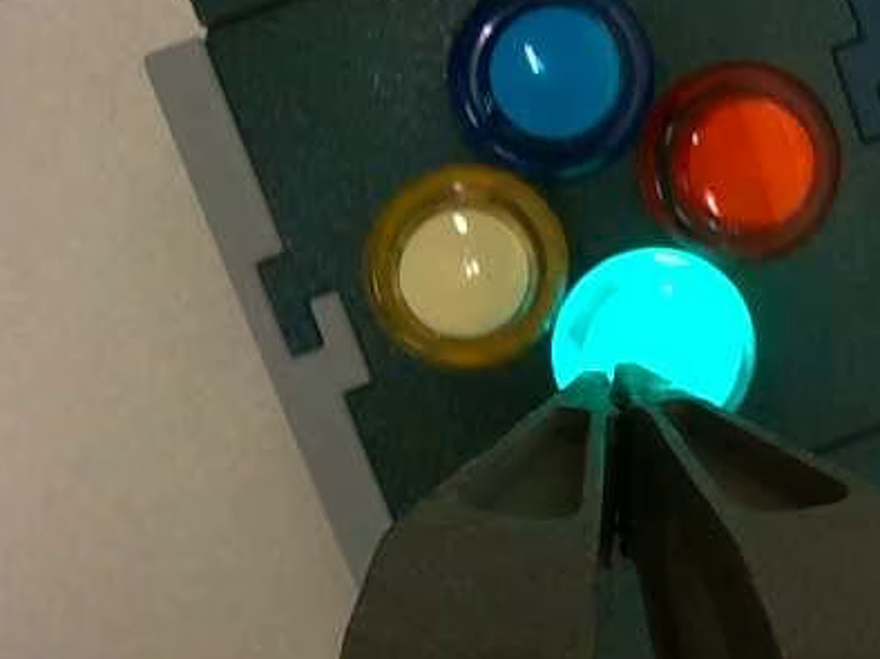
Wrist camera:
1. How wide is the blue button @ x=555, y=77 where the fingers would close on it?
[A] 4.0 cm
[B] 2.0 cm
B
